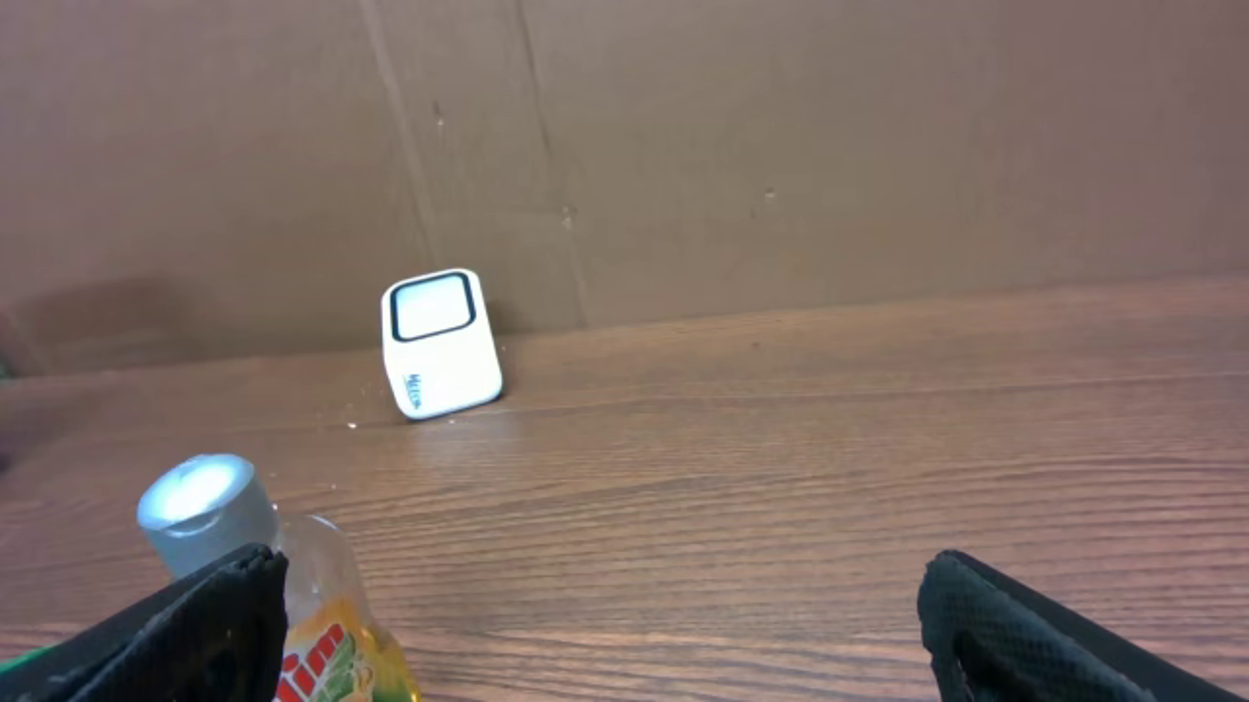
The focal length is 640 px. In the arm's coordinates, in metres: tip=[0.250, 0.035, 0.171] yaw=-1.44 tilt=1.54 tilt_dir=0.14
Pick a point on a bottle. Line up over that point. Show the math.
Bottle: pixel (205, 507)
Where the gripper would land: below the image
Offset right in the image ≈ -0.124 m
Offset up in the image ≈ 0.070 m
Image right, in the arm's axes = (cos(yaw), sin(yaw)) = (cos(-1.44), sin(-1.44)) = (0.130, -0.991)
Image up, in the arm's axes = (-sin(yaw), cos(yaw)) = (0.991, 0.130)
Move = offset right · image right + offset up · image up = -0.124 · (0.130, -0.991) + 0.070 · (0.991, 0.130) = (0.053, 0.132) m
New position = tip + move = (0.250, 0.035) + (0.053, 0.132) = (0.303, 0.167) m
Length of the move = √(0.053² + 0.132²) = 0.142 m
Lined up before moving (within 0.02 m)? 0.142 ≥ 0.02, so no
